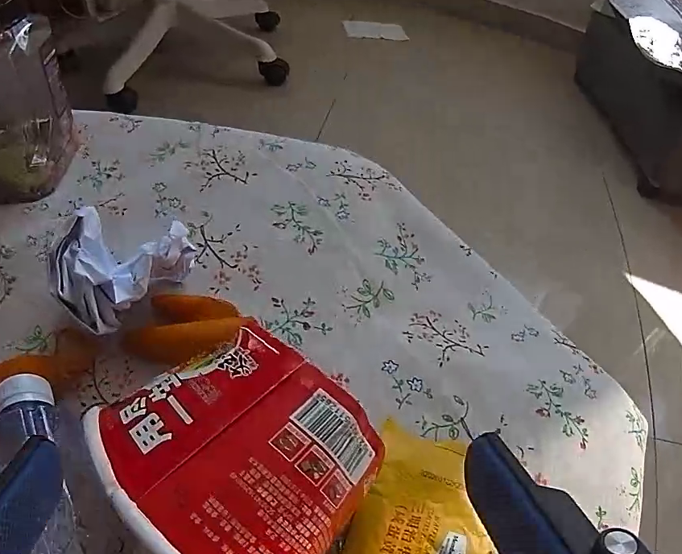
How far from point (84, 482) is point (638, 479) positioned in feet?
1.040

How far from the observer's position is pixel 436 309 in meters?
0.335

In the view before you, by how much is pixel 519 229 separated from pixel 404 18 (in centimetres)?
90.7

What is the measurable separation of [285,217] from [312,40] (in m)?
0.998

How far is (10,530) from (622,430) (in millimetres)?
318

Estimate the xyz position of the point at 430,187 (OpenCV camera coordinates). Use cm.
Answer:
(15.2, -15.0, 82.1)

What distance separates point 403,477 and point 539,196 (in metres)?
0.750

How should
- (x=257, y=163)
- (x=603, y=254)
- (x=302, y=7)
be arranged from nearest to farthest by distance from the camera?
(x=257, y=163)
(x=603, y=254)
(x=302, y=7)

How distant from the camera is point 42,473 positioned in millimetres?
87

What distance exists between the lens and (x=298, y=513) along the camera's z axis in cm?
14.7

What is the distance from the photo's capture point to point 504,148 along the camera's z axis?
935mm

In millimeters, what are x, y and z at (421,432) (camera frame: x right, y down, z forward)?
(45, 82, 255)

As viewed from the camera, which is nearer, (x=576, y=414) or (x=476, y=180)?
(x=576, y=414)

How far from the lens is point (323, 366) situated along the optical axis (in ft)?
0.903

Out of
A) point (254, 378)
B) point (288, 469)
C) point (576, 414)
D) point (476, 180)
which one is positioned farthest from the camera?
point (476, 180)

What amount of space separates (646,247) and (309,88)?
74.5 centimetres

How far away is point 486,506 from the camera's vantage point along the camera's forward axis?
0.097 meters

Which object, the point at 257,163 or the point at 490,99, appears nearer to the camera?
the point at 257,163

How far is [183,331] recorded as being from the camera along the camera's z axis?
25.7 centimetres

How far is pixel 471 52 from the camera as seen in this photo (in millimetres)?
1242

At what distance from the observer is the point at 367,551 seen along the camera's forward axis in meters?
0.197

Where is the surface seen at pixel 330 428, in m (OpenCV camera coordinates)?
(-0.003, 0.051, 0.162)

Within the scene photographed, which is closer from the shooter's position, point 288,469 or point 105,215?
point 288,469
